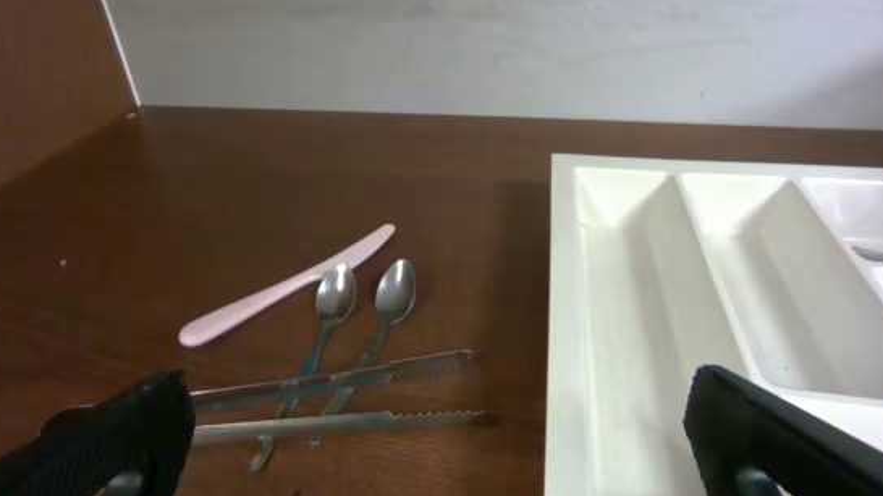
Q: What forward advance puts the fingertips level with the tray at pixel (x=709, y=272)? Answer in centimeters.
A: 18.8 centimeters.
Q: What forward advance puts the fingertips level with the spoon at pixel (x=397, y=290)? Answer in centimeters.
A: 22.1 centimeters.
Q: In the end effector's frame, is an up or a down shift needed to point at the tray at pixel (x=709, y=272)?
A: Down.
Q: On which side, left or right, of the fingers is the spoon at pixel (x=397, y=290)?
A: Left.
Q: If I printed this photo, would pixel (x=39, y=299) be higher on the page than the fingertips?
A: Yes.
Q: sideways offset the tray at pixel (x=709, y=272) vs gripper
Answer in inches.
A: Right by 6.1 inches.
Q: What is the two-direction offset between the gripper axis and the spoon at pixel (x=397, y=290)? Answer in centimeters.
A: Left by 3.1 centimeters and down by 12.9 centimeters.
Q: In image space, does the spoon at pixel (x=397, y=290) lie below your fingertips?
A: No.
